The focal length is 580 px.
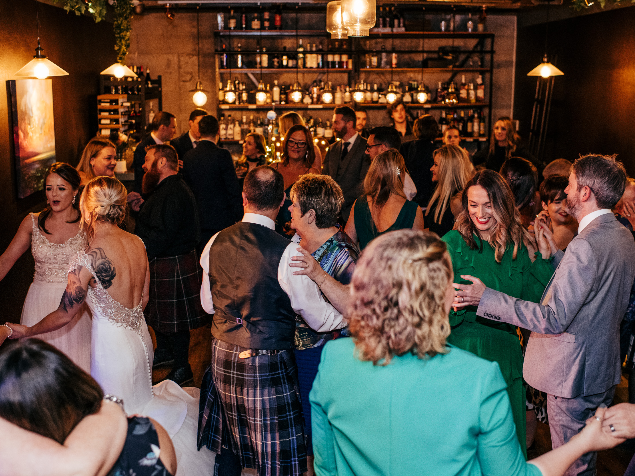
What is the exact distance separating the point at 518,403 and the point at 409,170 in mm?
3352

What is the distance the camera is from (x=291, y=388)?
2.50 metres

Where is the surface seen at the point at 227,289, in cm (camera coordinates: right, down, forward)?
(-38, 21, 243)

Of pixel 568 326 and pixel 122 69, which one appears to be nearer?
pixel 568 326

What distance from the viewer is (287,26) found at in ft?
29.1

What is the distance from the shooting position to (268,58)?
345 inches

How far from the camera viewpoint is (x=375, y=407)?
1311 millimetres

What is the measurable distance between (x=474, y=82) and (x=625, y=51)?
311 centimetres

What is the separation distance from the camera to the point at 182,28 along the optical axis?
8.89m

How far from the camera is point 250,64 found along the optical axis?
8663mm

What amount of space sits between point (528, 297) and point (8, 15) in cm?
448

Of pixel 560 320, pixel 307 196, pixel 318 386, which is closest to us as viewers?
pixel 318 386

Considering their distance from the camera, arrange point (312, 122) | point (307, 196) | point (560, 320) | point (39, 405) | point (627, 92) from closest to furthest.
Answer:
point (39, 405)
point (560, 320)
point (307, 196)
point (627, 92)
point (312, 122)

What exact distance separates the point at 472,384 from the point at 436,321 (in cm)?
15

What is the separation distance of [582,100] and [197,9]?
18.1ft

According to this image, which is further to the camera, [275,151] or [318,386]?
[275,151]

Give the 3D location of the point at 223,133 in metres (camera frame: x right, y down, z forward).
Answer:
(-1.39, -1.55, 8.60)

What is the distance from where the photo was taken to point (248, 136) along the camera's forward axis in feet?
21.0

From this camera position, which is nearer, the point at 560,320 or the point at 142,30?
the point at 560,320

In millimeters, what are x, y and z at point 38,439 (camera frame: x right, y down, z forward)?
(-552, 397, 1145)

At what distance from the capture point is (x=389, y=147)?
479 centimetres

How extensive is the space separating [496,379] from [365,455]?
14.0 inches

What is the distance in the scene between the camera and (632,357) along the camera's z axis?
3.24m
